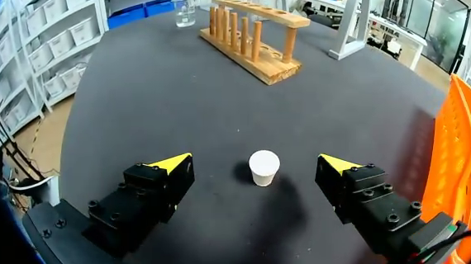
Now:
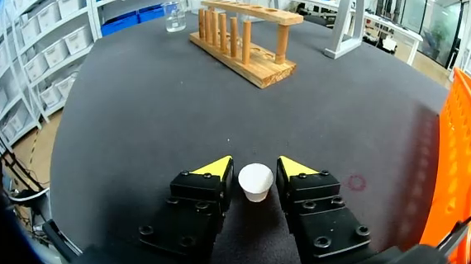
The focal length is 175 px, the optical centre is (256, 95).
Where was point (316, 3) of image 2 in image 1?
[322, 3]
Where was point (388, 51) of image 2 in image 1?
[393, 54]
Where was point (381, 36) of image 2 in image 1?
[386, 39]
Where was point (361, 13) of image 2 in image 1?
[366, 17]
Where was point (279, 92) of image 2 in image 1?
[285, 89]
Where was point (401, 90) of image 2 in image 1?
[400, 93]
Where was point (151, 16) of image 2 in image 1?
[159, 10]
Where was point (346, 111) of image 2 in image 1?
[346, 110]
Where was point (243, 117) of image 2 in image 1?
[252, 110]
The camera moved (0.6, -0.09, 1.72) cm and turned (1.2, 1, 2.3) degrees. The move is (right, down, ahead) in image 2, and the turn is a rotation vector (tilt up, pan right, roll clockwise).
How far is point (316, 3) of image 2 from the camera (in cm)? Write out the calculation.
Same point in image 1: (322, 3)
Lens distortion: too large to triangulate
Estimated depth ≈ 172.6 cm
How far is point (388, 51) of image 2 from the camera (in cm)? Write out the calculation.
Same point in image 1: (393, 54)
Lens distortion: too large to triangulate
Estimated depth ≈ 230.5 cm
